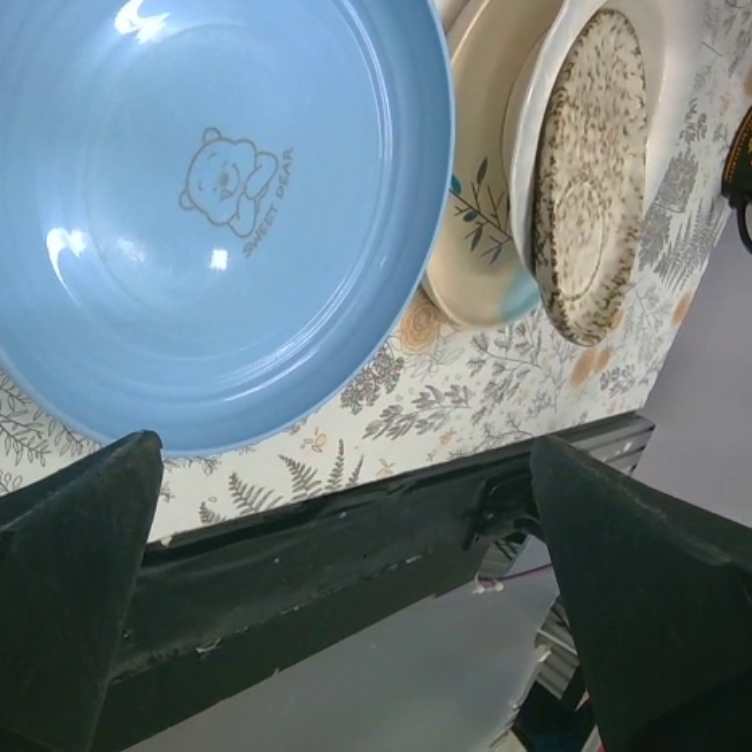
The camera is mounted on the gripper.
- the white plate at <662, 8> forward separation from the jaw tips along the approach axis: 27.2 cm
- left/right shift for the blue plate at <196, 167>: 5.3 cm left
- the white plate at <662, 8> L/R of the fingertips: right
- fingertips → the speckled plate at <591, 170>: 26.3 cm
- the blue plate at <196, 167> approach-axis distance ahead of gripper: 11.2 cm
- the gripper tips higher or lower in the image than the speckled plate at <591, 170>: lower
